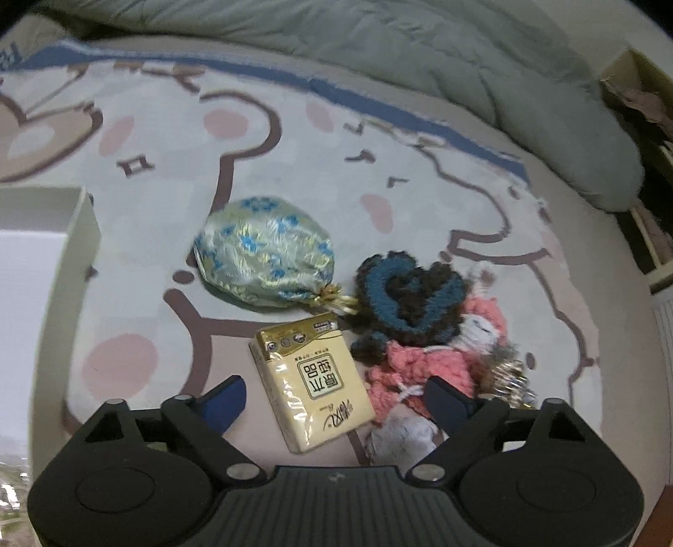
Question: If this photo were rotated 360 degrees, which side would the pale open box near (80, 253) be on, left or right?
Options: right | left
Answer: left

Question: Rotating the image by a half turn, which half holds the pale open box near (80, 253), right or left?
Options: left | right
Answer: right

